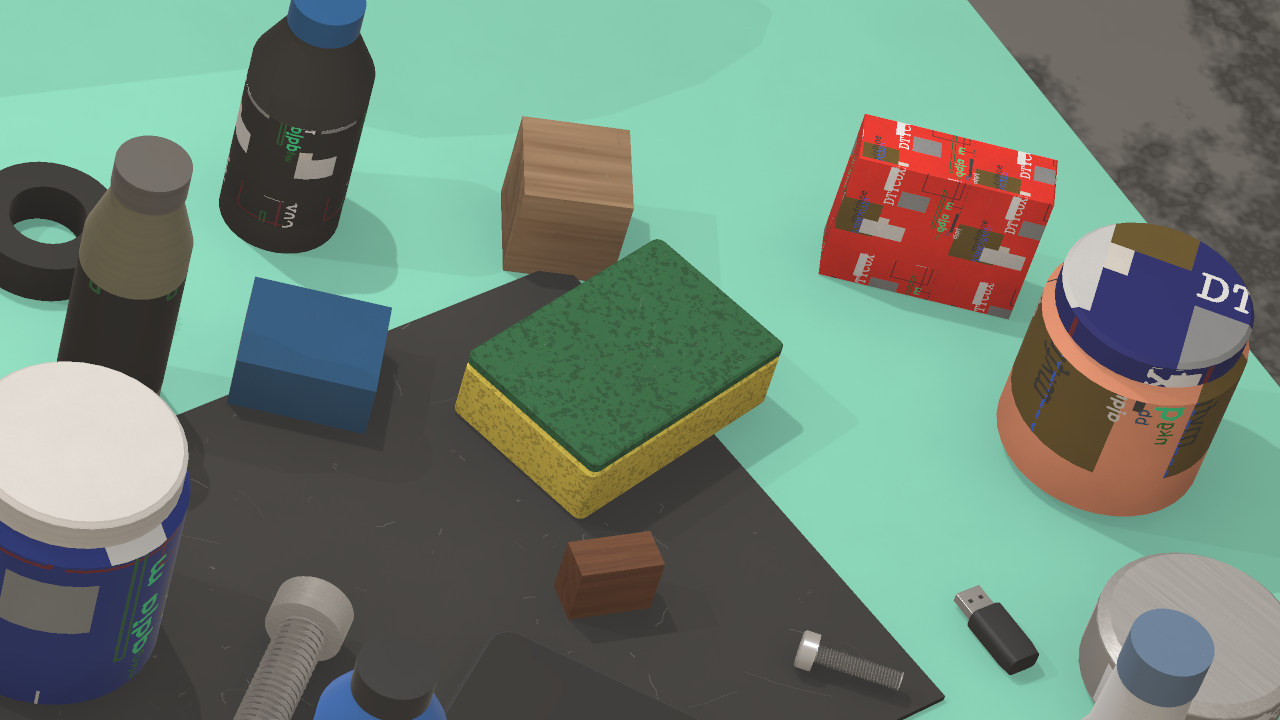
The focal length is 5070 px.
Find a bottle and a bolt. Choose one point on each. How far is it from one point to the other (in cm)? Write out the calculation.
Bottle: pixel (298, 127), depth ≈ 204.5 cm
Bolt: pixel (846, 662), depth ≈ 199.7 cm
Gap in the image plane ≈ 30.6 cm
Depth gap = 204.5 - 199.7 = 4.8 cm
Total distance = √(gap in the image plane² + depth gap²) = √(30.6² + 4.8²) = 31.0 cm
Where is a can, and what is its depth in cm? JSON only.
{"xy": [1218, 608], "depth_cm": 203.0}
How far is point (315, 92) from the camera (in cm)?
203.5
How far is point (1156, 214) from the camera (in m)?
3.503
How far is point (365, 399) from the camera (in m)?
2.022
